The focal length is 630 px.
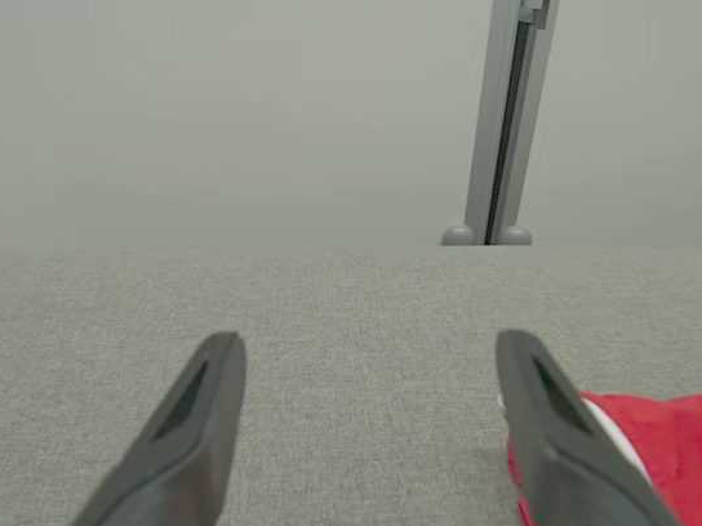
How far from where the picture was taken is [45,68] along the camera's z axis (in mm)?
650

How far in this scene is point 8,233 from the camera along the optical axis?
0.723 meters

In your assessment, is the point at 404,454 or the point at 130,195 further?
the point at 130,195

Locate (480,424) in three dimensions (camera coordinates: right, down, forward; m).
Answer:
(0.054, 0.068, 0.255)

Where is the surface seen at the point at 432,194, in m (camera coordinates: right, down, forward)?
(0.096, -0.080, 0.738)

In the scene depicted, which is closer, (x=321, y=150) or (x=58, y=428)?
(x=58, y=428)

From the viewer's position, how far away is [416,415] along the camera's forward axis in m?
0.260

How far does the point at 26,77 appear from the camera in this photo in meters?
0.653

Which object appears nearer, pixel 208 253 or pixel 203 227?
pixel 208 253

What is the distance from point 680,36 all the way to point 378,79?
13.16 inches

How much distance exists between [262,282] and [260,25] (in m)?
0.372

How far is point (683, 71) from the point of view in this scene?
69.4 cm

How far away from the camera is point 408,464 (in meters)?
0.236

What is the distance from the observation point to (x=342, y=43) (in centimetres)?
66.2

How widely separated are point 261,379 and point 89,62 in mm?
497

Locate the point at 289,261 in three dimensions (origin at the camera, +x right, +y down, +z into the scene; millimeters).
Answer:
(-39, -1, 408)

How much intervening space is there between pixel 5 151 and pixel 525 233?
23.15 inches

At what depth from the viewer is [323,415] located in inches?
10.28

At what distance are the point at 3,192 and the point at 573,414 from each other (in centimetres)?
74.7

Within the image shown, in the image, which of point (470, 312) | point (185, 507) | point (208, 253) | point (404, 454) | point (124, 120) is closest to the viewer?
point (185, 507)

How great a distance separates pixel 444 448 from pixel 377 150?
508mm

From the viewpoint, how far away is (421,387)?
0.911 ft

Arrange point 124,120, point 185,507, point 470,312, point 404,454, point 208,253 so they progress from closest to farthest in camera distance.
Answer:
point 185,507 < point 404,454 < point 470,312 < point 208,253 < point 124,120
